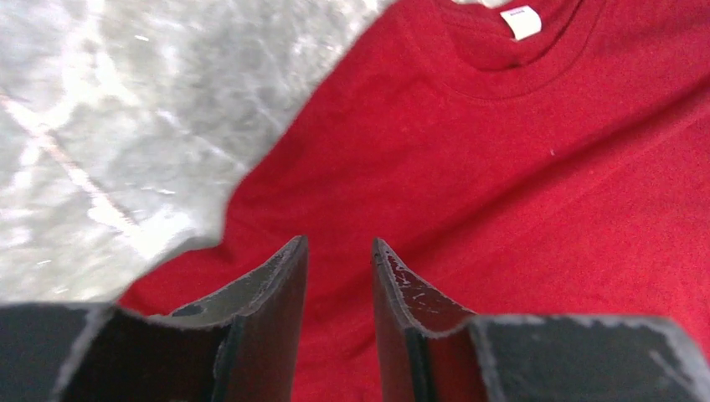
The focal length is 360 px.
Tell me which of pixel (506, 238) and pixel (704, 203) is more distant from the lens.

Pixel (704, 203).

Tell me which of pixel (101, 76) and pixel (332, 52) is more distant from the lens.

Pixel (332, 52).

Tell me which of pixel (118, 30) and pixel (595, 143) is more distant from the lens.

Pixel (595, 143).

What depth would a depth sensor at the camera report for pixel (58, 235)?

183 mm.

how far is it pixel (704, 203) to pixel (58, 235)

515 mm.

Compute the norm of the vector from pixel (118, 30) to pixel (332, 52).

108 mm.

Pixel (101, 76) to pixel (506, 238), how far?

276 mm.

